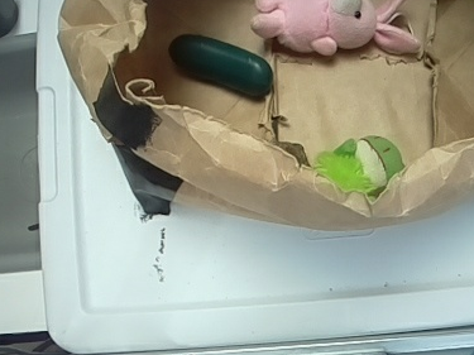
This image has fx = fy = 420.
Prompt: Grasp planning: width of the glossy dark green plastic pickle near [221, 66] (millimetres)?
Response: roughly 28mm

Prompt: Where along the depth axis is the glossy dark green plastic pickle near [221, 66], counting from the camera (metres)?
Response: roughly 0.268m

